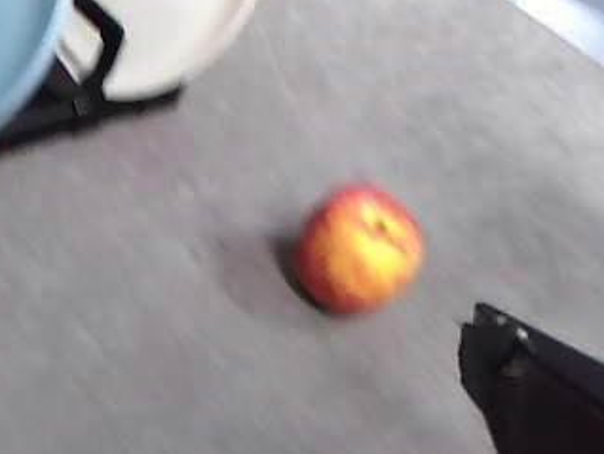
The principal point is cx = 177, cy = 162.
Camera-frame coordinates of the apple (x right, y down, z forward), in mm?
(106, 52, 502)

